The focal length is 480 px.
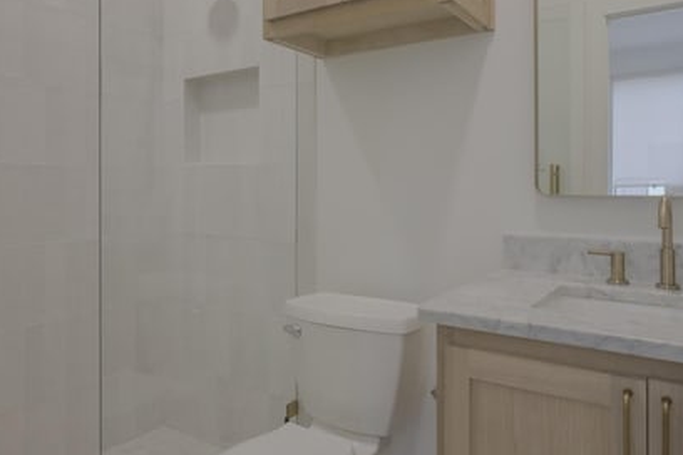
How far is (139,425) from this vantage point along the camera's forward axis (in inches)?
65.0

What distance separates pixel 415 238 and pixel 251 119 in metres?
0.80

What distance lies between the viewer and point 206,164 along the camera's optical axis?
184 centimetres

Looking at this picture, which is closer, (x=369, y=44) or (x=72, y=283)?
(x=369, y=44)

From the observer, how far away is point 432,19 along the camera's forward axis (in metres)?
1.45

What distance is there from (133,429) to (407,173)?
1221mm

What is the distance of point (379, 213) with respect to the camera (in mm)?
1683

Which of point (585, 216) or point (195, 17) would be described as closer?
point (585, 216)

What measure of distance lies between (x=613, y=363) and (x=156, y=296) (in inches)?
55.2

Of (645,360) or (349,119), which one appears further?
(349,119)

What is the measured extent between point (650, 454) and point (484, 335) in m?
0.34

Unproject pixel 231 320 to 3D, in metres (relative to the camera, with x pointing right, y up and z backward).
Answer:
(-0.41, -0.35, -1.87)

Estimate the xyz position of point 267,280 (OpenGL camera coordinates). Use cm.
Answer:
(-28, -20, -188)

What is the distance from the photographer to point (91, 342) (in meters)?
2.13

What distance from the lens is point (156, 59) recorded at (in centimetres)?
172

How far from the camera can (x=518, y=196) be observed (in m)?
1.42

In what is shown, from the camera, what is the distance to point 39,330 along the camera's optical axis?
78.0 inches

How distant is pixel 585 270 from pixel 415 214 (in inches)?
21.2

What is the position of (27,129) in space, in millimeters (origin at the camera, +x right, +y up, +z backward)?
(-1200, 380, -1917)

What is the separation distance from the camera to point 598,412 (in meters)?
0.88

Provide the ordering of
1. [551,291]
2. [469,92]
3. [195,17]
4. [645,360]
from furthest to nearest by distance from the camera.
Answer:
[195,17]
[469,92]
[551,291]
[645,360]

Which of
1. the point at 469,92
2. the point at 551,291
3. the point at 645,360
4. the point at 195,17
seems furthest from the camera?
the point at 195,17

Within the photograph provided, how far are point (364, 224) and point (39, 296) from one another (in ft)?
4.33
